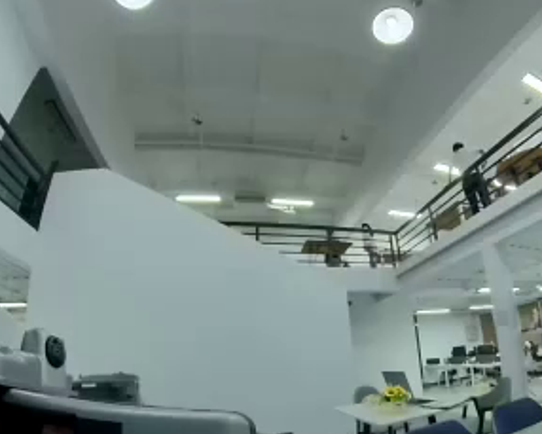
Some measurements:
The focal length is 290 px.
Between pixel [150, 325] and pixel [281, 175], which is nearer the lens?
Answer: pixel [150, 325]
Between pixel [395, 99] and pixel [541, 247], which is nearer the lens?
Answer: pixel [541, 247]
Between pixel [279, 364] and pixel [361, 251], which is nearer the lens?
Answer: pixel [279, 364]
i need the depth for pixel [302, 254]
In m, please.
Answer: 5.35 metres
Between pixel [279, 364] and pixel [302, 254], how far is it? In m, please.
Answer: 2.78 metres
